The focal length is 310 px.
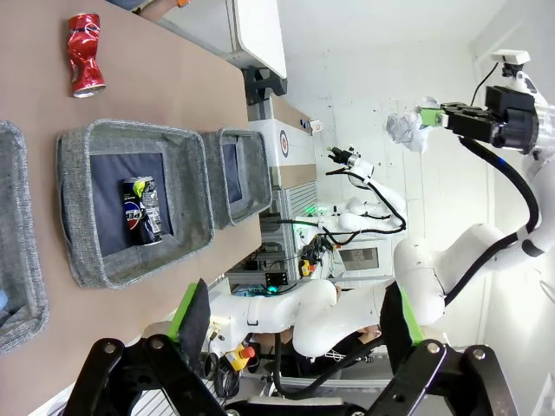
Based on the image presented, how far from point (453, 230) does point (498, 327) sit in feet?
3.959

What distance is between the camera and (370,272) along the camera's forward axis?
2.882 meters

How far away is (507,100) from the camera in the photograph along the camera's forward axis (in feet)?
1.065

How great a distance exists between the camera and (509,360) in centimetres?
231.2

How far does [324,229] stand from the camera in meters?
2.059

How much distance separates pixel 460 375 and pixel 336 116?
11.097ft

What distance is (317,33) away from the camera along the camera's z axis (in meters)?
2.675

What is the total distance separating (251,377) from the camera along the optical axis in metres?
1.126

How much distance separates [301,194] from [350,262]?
0.983 m

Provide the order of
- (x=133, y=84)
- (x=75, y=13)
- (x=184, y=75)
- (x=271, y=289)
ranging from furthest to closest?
1. (x=271, y=289)
2. (x=184, y=75)
3. (x=133, y=84)
4. (x=75, y=13)

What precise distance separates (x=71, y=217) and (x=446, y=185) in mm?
3339

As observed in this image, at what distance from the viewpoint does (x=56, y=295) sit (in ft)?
1.111

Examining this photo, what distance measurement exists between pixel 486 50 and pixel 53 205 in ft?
11.208

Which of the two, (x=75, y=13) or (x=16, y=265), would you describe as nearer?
(x=16, y=265)

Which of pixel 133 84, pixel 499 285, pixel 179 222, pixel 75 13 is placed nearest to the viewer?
pixel 75 13

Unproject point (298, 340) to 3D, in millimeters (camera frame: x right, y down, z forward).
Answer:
(47, 336, 781)

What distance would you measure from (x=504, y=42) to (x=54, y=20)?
3.082 meters

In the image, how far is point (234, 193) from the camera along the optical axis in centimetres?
88.0

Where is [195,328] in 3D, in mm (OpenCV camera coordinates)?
(-34, 47, 117)

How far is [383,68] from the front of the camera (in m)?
2.959

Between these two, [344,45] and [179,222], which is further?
[344,45]

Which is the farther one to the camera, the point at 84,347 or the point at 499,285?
the point at 499,285

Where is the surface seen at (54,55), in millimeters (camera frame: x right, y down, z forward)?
(-326, -225, 328)
